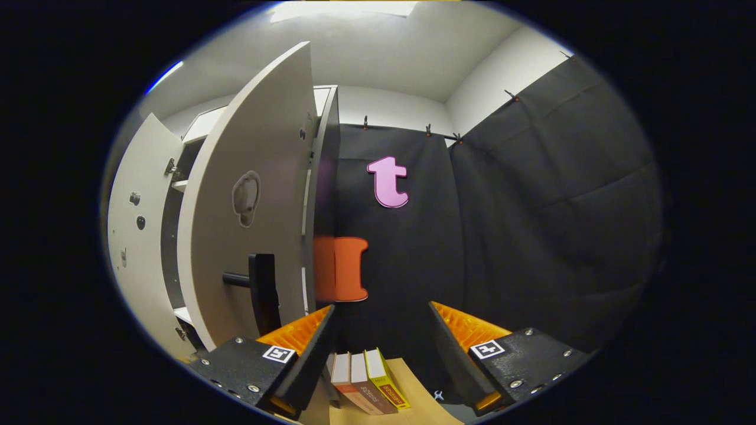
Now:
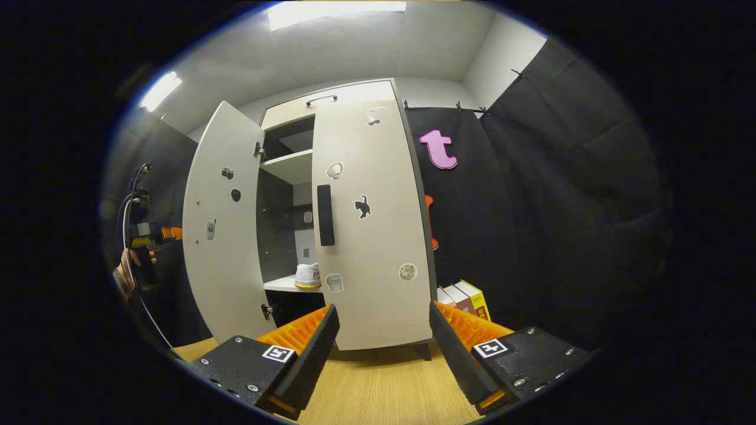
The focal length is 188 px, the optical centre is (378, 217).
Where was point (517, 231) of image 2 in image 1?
[465, 288]
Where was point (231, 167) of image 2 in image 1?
[139, 191]
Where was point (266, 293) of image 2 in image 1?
[176, 318]
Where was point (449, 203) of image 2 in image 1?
[385, 250]
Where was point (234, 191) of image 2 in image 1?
[139, 218]
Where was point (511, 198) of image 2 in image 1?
[465, 249]
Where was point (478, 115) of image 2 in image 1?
[448, 144]
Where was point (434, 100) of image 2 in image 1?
[405, 120]
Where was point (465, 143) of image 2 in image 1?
[424, 176]
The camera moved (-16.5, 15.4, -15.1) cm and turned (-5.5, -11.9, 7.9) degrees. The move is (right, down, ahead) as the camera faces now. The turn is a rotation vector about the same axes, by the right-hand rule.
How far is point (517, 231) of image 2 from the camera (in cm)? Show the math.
In image 1: (465, 288)
Lens distortion: too large to triangulate
Depth by eye ≈ 85.1 cm
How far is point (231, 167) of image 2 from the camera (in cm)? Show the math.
In image 1: (139, 191)
Lens distortion: too large to triangulate
Depth by eye ≈ 41.9 cm
